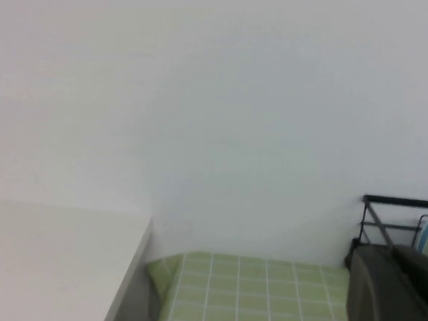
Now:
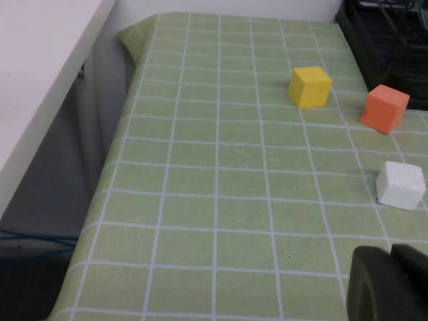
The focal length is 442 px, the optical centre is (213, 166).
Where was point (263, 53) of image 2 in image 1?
[278, 307]
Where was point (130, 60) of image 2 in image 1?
[155, 292]
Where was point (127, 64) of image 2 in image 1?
[152, 294]
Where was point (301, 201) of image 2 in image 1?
out of view
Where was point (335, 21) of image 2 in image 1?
[344, 266]
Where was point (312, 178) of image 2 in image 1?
out of view
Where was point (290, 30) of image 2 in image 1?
[303, 277]
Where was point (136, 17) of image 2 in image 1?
[164, 254]
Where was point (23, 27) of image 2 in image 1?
[66, 286]
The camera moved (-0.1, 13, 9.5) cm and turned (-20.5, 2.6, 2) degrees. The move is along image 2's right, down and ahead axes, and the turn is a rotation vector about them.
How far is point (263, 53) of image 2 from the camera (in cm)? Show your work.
Match in image 1: (278, 307)
Lens distortion: small
With the camera's turn undone = (278, 307) rotated by (20.5, -2.6, -2) degrees = (257, 142)
Disparity in y = 142 - 53 = 89 px
Pixels from centre = 142 - 166 = -24 px
Depth = (focal length · move down - pixels from centre · move ahead) / disparity = (442 · 13 - (-24) · 9.5) / 89 = (5746 - (-228)) / 89 = 5974 / 89 = 67.1 cm
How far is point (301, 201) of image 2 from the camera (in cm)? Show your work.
Match in image 1: out of view, so can't triangulate
Estimated depth ≈ 42.2 cm
